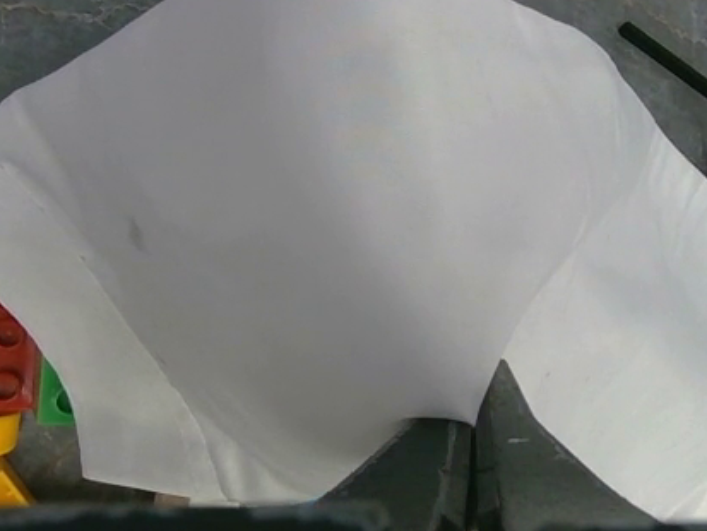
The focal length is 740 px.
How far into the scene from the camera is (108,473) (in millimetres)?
230

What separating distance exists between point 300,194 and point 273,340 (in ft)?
0.103

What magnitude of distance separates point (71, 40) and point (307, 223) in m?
0.170

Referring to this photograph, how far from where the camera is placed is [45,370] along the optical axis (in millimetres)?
240

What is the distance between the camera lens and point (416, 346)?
0.129 meters

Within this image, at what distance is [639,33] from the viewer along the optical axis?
0.364 metres

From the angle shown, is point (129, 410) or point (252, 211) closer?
point (252, 211)

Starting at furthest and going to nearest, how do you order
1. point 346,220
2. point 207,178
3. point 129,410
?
point 129,410 → point 207,178 → point 346,220

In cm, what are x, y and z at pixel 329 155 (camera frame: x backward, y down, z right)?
(-13.9, -2.0, -0.4)

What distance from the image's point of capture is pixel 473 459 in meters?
0.094

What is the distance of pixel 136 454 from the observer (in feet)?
0.759

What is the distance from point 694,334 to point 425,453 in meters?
0.256

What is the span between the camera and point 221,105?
153mm

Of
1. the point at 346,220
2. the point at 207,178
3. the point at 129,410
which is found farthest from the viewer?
the point at 129,410

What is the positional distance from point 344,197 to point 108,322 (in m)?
0.106

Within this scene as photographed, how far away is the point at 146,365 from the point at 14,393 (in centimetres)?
4.8

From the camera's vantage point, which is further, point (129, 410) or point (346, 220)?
point (129, 410)

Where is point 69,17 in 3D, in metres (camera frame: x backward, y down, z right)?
(-0.271, -0.083, -0.094)

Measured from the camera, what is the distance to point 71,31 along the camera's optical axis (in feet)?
0.890

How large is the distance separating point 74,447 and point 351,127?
191 millimetres

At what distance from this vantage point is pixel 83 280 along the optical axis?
0.211 m

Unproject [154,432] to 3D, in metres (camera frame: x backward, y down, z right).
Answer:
(-0.231, 0.049, -0.057)
